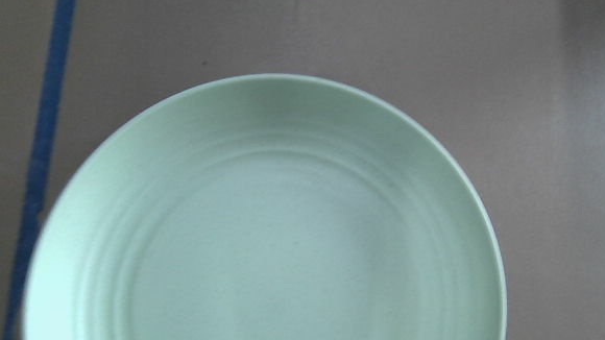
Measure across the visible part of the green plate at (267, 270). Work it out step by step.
Physical size: about 22.6 cm
Edges: (25, 323), (495, 239)
Size in the image = sqrt((495 - 25)^2 + (323 - 239)^2) = 477 px
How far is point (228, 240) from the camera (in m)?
0.254
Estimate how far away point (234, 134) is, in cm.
25.3
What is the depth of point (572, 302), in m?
0.286
